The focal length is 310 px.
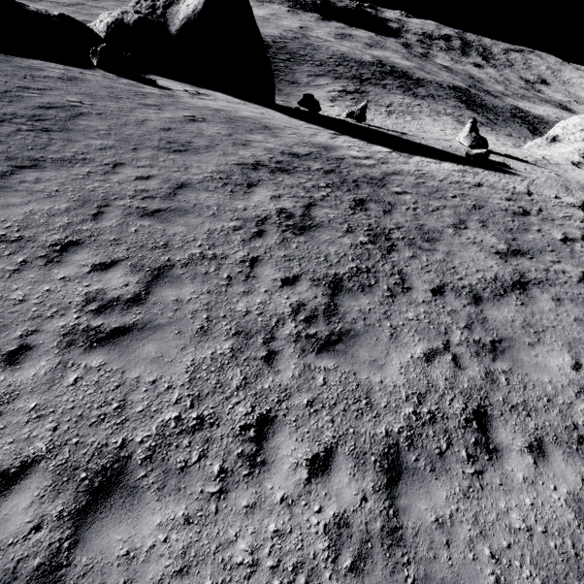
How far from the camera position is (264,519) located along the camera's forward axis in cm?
402

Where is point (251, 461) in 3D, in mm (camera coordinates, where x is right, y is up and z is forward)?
(-594, -2491, 4502)

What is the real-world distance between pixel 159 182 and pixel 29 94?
7.63 metres

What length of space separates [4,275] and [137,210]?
10.9 feet

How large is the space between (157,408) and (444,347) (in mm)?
6005

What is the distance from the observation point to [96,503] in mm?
3784

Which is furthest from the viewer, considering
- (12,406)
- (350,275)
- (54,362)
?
(350,275)

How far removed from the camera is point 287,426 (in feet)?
16.4

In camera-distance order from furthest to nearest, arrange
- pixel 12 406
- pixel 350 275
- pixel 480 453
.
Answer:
pixel 350 275 > pixel 480 453 > pixel 12 406

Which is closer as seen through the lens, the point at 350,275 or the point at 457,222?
the point at 350,275

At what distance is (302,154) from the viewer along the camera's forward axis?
13.8 m

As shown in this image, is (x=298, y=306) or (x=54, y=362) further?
(x=298, y=306)

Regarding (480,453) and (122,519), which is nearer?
(122,519)

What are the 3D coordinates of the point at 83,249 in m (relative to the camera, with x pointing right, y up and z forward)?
(-4.63, 0.93, 6.88)

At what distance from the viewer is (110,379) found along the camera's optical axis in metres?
4.94

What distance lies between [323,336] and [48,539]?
16.4 feet

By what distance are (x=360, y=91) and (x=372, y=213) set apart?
175ft

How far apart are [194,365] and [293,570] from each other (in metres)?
3.23

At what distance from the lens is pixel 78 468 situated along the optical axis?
401cm

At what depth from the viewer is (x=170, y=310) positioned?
619 centimetres

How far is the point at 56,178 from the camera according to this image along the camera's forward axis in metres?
8.56

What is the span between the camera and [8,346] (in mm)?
4990

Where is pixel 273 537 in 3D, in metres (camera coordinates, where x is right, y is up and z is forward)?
(-0.24, -3.15, 3.90)
